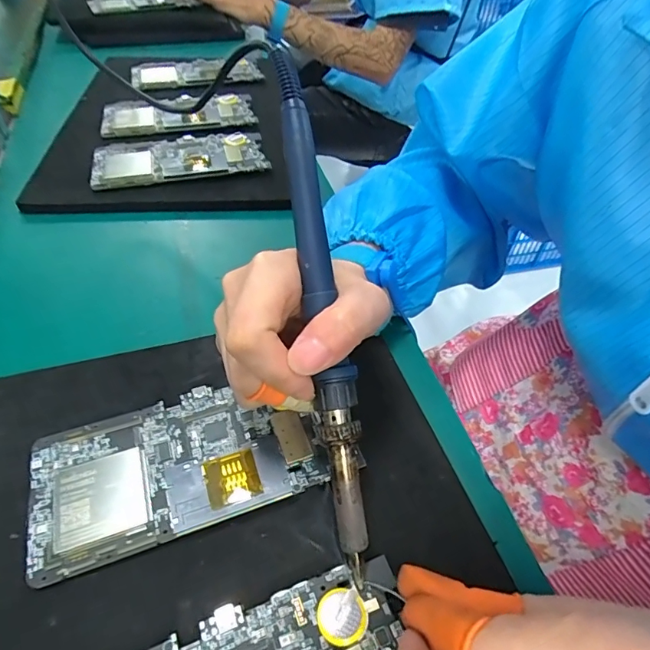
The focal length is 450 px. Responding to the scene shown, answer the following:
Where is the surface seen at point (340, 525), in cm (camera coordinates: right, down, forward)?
(0.7, 8.5, 19.0)

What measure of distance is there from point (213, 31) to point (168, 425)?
66.4 cm

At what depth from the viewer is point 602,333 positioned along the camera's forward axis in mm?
246

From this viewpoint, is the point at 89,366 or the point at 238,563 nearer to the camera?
the point at 238,563

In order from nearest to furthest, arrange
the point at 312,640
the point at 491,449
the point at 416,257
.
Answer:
the point at 312,640 < the point at 416,257 < the point at 491,449

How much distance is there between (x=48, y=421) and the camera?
0.808 ft

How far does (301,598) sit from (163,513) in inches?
2.90

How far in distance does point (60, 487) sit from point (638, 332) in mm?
289

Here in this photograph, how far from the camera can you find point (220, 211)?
39.5cm

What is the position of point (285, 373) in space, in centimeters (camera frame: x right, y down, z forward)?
(-1.6, 1.9, 17.9)

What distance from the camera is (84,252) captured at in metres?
0.37

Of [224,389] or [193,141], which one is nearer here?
[224,389]

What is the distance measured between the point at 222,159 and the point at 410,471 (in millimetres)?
324

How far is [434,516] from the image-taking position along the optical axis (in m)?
0.22

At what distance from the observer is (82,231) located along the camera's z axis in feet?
1.23

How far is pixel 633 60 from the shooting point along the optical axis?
0.21 meters

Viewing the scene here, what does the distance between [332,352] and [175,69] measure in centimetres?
50.9

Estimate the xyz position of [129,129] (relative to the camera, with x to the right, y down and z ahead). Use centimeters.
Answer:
(-19.6, -19.7, 45.2)

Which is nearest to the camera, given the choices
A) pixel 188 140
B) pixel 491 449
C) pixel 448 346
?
pixel 491 449

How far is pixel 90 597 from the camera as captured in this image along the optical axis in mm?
192

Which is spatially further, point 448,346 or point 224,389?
point 448,346

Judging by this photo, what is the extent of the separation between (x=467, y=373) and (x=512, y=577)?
0.747 ft

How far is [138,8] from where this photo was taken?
670mm
